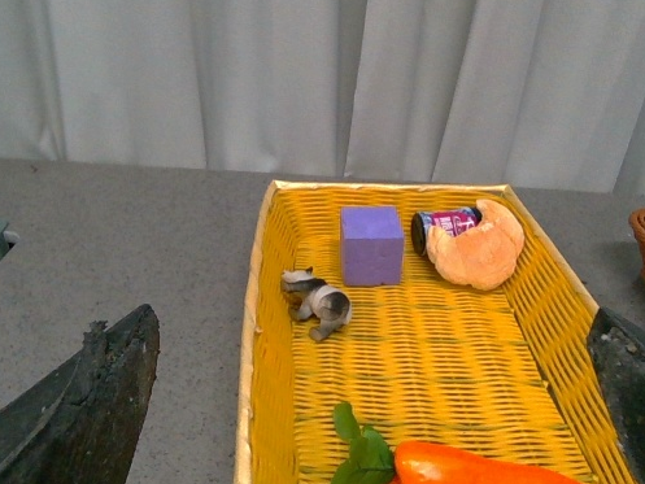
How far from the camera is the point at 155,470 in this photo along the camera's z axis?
366 millimetres

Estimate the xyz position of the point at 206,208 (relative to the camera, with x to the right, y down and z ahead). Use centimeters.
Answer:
(-14.6, -4.3, 65.4)

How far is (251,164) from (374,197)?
22.5 cm

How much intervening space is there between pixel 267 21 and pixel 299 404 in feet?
1.503

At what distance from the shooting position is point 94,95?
682mm

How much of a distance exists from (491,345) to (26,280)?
0.462m

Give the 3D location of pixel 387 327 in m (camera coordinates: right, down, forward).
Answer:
(0.060, 0.079, 0.484)

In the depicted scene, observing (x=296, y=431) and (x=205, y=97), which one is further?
(x=205, y=97)

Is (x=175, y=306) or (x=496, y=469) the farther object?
(x=175, y=306)

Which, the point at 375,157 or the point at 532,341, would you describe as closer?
the point at 532,341

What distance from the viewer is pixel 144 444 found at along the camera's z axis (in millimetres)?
381

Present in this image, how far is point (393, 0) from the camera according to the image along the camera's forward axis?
587 millimetres

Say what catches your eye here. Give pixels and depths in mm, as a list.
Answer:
- yellow basket (253, 339): 375 mm

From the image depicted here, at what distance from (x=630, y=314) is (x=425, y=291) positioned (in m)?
0.208

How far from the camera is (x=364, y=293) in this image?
0.522m

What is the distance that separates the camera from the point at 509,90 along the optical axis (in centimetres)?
65.1

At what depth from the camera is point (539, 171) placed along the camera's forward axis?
73.5cm

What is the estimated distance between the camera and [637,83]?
2.162ft
